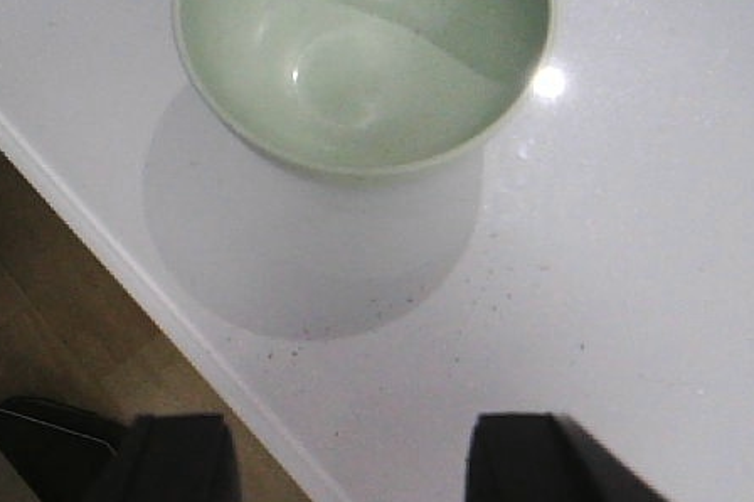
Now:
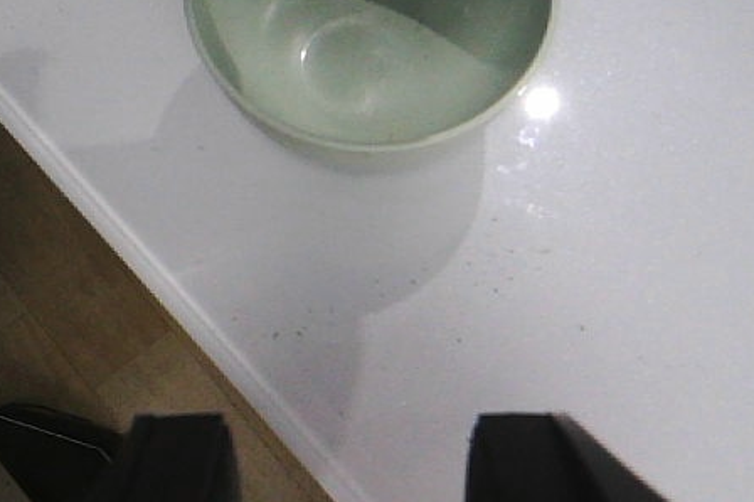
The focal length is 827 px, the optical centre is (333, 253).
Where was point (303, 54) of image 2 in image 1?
[296, 70]
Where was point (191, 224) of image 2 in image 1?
[184, 242]
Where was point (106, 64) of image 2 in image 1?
[98, 78]
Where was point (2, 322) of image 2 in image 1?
[6, 315]
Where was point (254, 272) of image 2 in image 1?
[249, 290]
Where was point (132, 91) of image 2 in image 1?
[123, 106]
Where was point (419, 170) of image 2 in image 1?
[416, 185]
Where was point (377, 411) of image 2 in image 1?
[374, 433]
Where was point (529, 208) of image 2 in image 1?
[527, 222]
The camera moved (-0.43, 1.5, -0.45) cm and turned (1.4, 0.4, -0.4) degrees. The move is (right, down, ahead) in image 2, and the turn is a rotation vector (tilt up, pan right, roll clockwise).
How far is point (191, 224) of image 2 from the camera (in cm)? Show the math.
Same point in image 1: (184, 242)
Lens distortion: small
Corrected for the turn = (184, 242) rotated by (-1.4, -0.4, 0.4) degrees = (178, 261)
Parallax in y = 261 - 224 = 37 px
Pixels from centre = 261 - 253 = 8 px
Depth = (focal length · move down - pixels from centre · move ahead) / parallax = (827 · 1.5 - 8 · (-0.45)) / 37 = (1240.5 - (-3.6)) / 37 = 1244.1 / 37 = 33.6 cm
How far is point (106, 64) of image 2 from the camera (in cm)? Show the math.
Same point in image 1: (98, 78)
Lens distortion: small
Corrected for the turn = (98, 78) rotated by (-1.4, -0.4, 0.4) degrees = (94, 97)
Parallax in y = 97 - 64 = 33 px
Pixels from centre = 97 - 253 = -156 px
Depth = (focal length · move down - pixels from centre · move ahead) / parallax = (827 · 1.5 - (-156) · (-0.45)) / 33 = (1240.5 - 70.2) / 33 = 1170.3 / 33 = 35.5 cm
